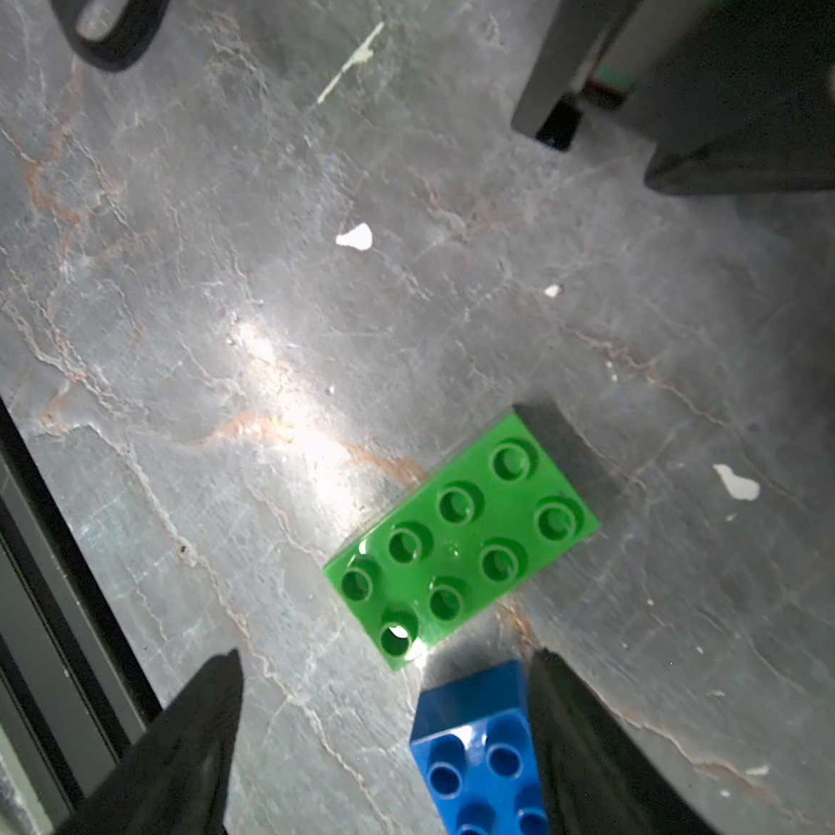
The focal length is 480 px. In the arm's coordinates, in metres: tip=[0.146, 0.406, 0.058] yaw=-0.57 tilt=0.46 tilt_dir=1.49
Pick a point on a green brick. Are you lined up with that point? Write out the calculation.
Green brick: at (497, 516)
Going straight down, the gripper lands at: (416, 611)
Offset right in the picture ≈ 0.020 m
Offset up in the picture ≈ 0.023 m
Picture right, in the arm's axes = (cos(yaw), sin(yaw)) = (cos(-0.57), sin(-0.57)) = (0.842, -0.540)
Picture up, in the arm's axes = (-sin(yaw), cos(yaw)) = (0.540, 0.842)
Move = offset right * picture right + offset up * picture up = 0.020 * (0.842, -0.540) + 0.023 * (0.540, 0.842) = (0.029, 0.009) m
New position = tip + move = (0.146, 0.406) + (0.029, 0.009) = (0.175, 0.415) m
Distance to move = sqrt(0.029^2 + 0.009^2) = 0.030 m
Lined up (within 0.02 m)? 0.030 >= 0.02, so no
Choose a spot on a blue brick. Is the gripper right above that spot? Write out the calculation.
Blue brick: at (469, 737)
Going straight down, the gripper lands at: (416, 611)
Offset right in the picture ≈ 0.013 m
Offset up in the picture ≈ -0.031 m
Picture right, in the arm's axes = (cos(yaw), sin(yaw)) = (cos(-0.57), sin(-0.57)) = (0.842, -0.540)
Picture up, in the arm's axes = (-sin(yaw), cos(yaw)) = (0.540, 0.842)
Move = offset right * picture right + offset up * picture up = 0.013 * (0.842, -0.540) + (-0.031) * (0.540, 0.842) = (-0.006, -0.033) m
New position = tip + move = (0.146, 0.406) + (-0.006, -0.033) = (0.140, 0.373) m
Distance to move = sqrt((-0.006)^2 + (-0.033)^2) = 0.034 m
Lined up (within 0.02 m)? 0.034 >= 0.02, so no
